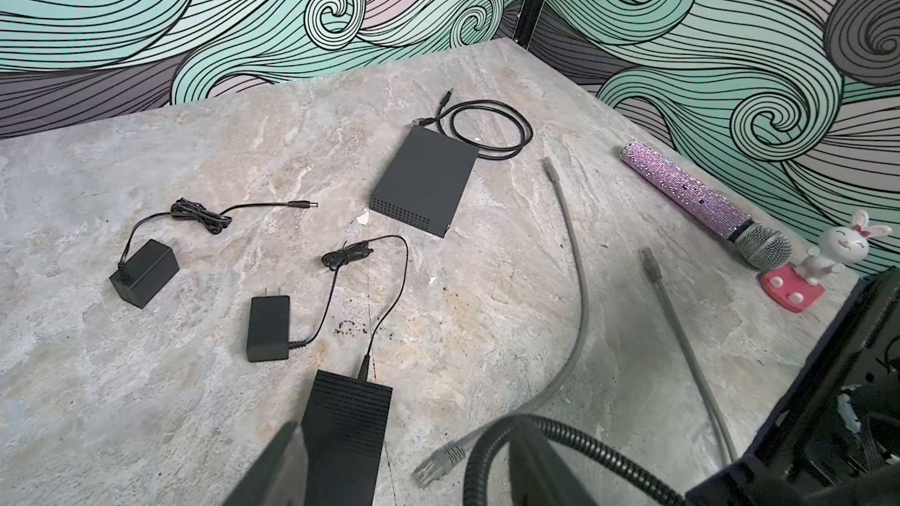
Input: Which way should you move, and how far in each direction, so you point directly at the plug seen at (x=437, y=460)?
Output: Right 2.9 cm, down 23.4 cm
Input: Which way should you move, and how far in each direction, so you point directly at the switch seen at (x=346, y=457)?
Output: Left 4.2 cm, down 20.7 cm
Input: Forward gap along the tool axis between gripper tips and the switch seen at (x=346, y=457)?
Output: About 13.1 cm
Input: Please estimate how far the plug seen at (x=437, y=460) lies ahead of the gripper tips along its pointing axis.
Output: About 14.6 cm
